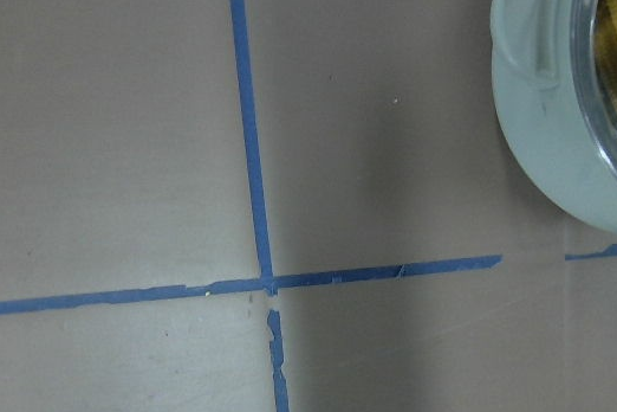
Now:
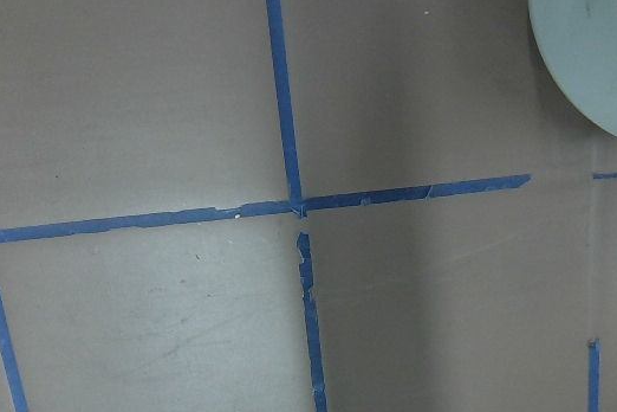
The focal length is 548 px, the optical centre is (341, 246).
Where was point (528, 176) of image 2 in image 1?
[500, 257]
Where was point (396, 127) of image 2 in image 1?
[367, 207]
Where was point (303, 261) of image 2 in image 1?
[273, 338]
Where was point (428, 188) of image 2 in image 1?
[399, 268]
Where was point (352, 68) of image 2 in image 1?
[324, 150]
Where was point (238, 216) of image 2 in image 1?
[208, 293]
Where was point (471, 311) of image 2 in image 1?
[443, 391]
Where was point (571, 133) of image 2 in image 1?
[542, 214]
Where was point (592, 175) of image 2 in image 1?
[564, 256]
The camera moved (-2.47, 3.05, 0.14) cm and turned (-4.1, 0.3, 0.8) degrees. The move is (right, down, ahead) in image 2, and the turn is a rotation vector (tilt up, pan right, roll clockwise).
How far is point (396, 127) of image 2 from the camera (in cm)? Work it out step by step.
In image 1: (367, 207)
Lens distortion: small
Without the rotation = (367, 207) rotated by (4.1, -0.3, -0.8) degrees = (363, 167)
Disparity in y = 167 - 127 = 40 px
Pixels from centre = 167 - 246 = -79 px
Depth = (focal length · move down - pixels from centre · move ahead) / disparity = (548 · 3.05 - (-79) · 0.14) / 40 = (1671.4 - (-11.06)) / 40 = 1682.46 / 40 = 42.1 cm
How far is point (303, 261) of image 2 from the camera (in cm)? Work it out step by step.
In image 1: (273, 338)
Lens distortion: small
Without the rotation = (273, 338) rotated by (4.1, -0.3, -0.8) degrees = (272, 299)
Disparity in y = 299 - 261 = 38 px
Pixels from centre = 299 - 246 = 53 px
Depth = (focal length · move down - pixels from centre · move ahead) / disparity = (548 · 3.05 - 53 · 0.14) / 38 = (1671.4 - 7.42) / 38 = 1663.98 / 38 = 43.8 cm
